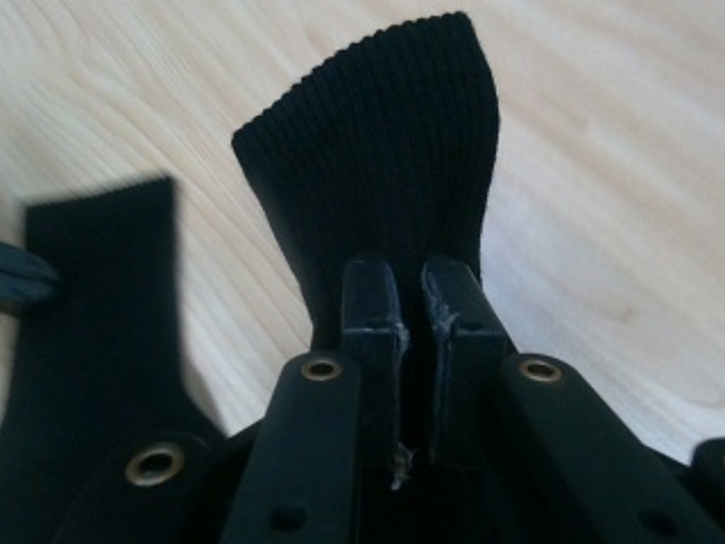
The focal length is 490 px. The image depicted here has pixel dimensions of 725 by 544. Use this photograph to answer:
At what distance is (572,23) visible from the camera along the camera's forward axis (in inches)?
10.33

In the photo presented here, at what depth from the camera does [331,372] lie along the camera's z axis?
0.241 feet

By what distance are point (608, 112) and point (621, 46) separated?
0.045 m

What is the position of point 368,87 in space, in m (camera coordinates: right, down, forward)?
(0.001, -0.041, 0.109)

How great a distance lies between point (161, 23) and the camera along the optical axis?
28.1 centimetres

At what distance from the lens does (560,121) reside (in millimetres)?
237

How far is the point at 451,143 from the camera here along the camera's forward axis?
114 mm

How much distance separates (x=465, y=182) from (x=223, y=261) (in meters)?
0.132

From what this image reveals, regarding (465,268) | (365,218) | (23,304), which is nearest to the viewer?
(465,268)

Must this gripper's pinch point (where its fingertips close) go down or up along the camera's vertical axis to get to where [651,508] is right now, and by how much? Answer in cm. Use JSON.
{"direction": "down", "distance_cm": 1.7}

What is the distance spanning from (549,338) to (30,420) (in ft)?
0.684

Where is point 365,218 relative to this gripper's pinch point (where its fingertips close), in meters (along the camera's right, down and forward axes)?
(-0.006, -0.019, 0.006)

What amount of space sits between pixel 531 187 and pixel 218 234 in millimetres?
143

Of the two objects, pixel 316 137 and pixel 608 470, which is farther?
pixel 316 137

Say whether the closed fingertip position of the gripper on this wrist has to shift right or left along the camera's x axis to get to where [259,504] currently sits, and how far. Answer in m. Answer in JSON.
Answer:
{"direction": "left", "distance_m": 0.017}

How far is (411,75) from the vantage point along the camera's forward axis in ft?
0.355

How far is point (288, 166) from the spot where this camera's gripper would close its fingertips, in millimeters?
42

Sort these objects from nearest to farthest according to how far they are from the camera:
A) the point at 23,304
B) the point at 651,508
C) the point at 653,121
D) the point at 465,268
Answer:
the point at 651,508 < the point at 465,268 < the point at 23,304 < the point at 653,121

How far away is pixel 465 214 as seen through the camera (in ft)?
0.400

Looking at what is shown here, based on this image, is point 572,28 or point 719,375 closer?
point 719,375

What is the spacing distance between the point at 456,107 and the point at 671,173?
0.161 meters

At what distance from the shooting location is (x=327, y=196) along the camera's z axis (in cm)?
12.1

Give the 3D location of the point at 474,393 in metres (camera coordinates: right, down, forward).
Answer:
(0.018, 0.019, 0.079)

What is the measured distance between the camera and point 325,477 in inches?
2.09

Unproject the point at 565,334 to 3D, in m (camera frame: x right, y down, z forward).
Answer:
(0.080, 0.025, 0.196)

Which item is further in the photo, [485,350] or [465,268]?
[465,268]

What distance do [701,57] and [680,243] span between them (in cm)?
10.9
